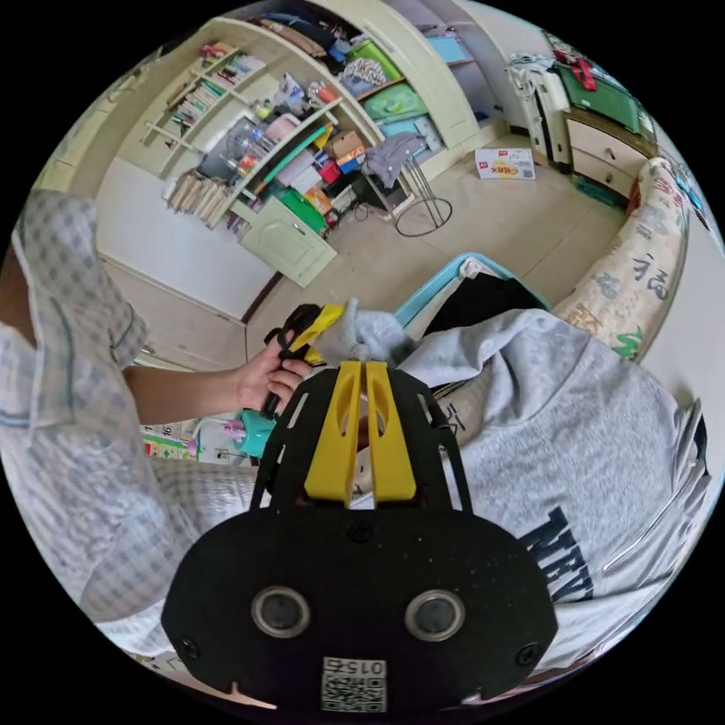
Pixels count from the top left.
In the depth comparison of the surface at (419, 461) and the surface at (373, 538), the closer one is the surface at (373, 538).
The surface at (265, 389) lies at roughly 28.6 cm from the camera.
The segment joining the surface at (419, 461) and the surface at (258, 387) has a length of 27.7 cm.
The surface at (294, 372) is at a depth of 27.0 cm.
